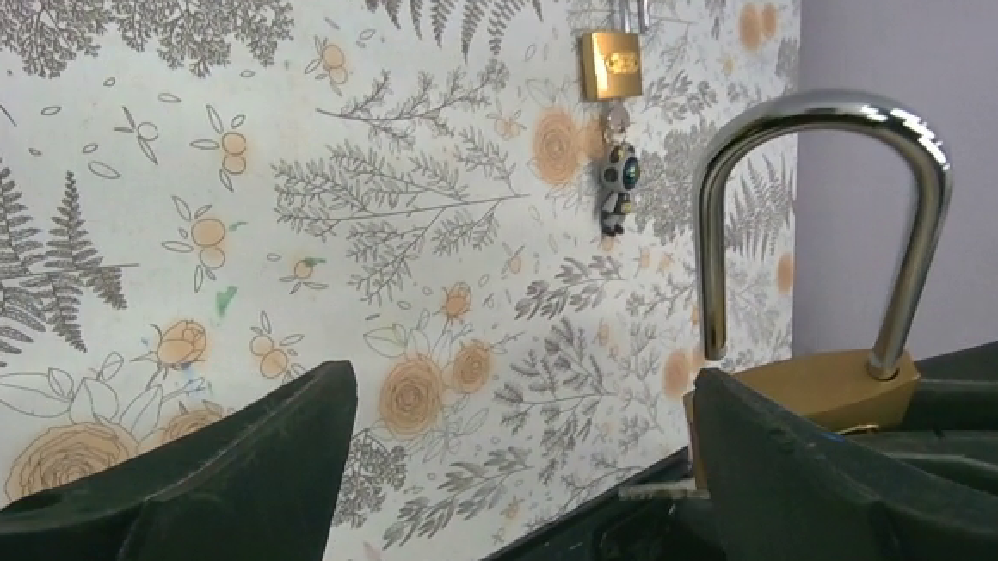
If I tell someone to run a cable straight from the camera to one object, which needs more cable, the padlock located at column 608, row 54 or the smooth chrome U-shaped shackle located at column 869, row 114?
the padlock
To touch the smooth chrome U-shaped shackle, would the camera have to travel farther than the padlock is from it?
no
